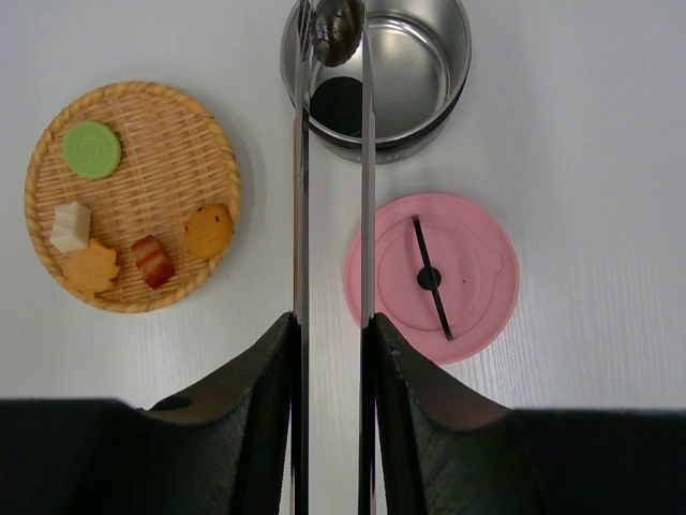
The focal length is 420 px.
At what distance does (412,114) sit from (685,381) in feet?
0.891

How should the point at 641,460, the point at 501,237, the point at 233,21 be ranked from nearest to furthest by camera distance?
the point at 641,460
the point at 501,237
the point at 233,21

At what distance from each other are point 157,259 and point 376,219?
0.164 m

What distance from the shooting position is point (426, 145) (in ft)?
0.999

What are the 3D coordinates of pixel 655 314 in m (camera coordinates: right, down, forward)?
(0.222, 0.038, 0.295)

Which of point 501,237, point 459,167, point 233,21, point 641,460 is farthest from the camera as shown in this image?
point 233,21

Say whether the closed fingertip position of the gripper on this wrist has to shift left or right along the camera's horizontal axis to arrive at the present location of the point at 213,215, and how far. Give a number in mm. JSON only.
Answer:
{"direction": "left", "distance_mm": 90}

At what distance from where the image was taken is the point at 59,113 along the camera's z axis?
0.323 meters

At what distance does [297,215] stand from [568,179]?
0.201 metres

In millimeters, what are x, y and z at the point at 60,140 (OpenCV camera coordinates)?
(-223, -95, 327)

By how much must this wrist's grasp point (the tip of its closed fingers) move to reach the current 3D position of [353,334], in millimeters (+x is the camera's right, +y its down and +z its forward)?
(11, 35, 171)

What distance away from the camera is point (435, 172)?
314 mm

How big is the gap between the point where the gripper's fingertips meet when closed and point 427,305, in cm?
16.2

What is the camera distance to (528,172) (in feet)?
1.004

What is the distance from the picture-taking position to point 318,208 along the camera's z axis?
1.063ft

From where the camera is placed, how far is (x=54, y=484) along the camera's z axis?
0.030 meters

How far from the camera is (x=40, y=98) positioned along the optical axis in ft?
1.153

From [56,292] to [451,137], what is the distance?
0.344m

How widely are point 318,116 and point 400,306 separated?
0.149 m

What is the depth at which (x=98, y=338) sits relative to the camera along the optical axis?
34.4cm

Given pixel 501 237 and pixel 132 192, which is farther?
pixel 132 192

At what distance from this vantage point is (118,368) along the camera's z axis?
34.1cm

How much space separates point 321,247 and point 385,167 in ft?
0.254

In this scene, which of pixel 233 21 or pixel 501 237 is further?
pixel 233 21

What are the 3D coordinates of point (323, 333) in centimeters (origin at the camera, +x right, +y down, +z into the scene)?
(-1.5, 5.5, 32.3)

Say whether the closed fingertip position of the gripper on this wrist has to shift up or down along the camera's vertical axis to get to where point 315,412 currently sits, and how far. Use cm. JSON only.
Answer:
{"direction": "down", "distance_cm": 9.6}
